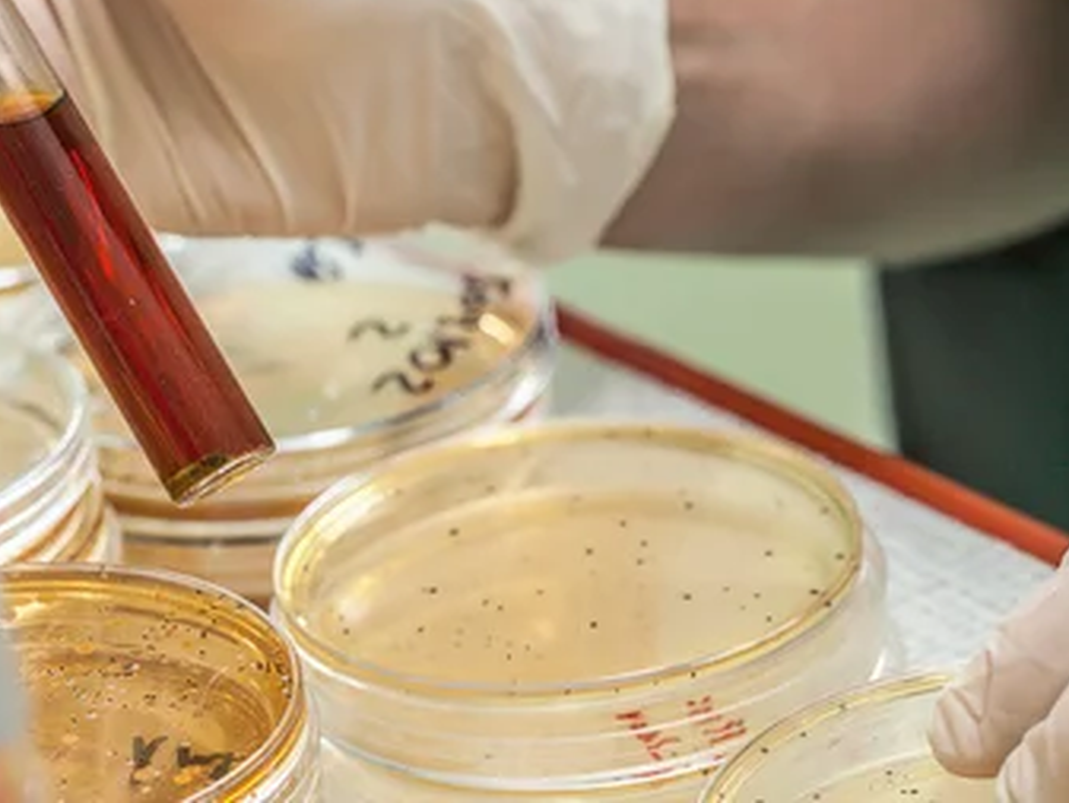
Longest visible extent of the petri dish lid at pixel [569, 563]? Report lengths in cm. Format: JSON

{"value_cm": 9.8}

